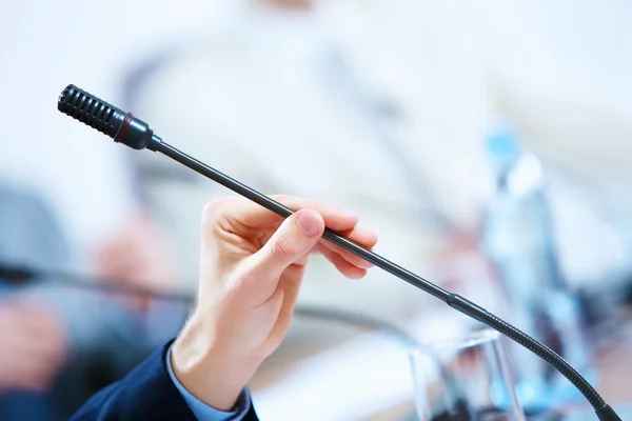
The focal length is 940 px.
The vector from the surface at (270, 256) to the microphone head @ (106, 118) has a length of 13.8cm.
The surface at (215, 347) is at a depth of 67.2cm.
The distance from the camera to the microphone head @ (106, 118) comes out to 55.6cm.
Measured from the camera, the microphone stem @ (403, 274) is 56.6cm away.
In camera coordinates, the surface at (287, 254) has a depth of 60.2cm.
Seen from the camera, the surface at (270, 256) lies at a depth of 61.2cm.
